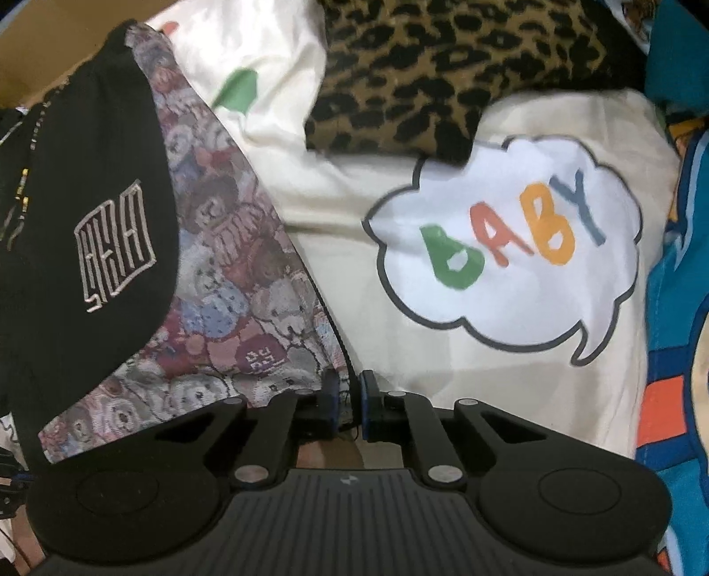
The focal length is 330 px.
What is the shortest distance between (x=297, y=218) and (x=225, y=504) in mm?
162

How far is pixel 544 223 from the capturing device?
0.543ft

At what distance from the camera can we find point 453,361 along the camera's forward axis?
0.533ft

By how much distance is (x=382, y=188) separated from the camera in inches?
6.96

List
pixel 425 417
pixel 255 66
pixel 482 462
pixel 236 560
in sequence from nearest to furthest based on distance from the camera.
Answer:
pixel 236 560, pixel 482 462, pixel 425 417, pixel 255 66

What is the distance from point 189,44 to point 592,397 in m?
0.455

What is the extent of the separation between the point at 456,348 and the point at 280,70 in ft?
0.749

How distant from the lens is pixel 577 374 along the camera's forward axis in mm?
146

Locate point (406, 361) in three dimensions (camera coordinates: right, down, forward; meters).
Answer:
(0.028, 0.031, 0.167)

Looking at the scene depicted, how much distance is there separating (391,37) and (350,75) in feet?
0.128

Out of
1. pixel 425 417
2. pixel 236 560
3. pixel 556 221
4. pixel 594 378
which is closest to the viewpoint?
pixel 236 560

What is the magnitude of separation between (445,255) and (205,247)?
12.4 cm

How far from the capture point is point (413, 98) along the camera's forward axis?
0.154 meters

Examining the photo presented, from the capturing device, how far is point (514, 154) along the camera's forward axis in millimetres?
168

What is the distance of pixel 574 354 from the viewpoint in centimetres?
14.9

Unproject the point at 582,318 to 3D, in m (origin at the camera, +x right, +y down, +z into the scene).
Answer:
(0.129, 0.009, 0.151)

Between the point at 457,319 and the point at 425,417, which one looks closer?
the point at 425,417

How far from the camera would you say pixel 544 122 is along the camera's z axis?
16.6cm

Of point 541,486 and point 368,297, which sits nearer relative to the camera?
point 541,486

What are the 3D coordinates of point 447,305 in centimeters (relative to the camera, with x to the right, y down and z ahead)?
(5.0, 0.2, 16.7)

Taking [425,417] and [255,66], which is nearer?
[425,417]

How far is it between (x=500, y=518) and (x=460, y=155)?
0.541 ft

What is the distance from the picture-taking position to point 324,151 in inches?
7.15
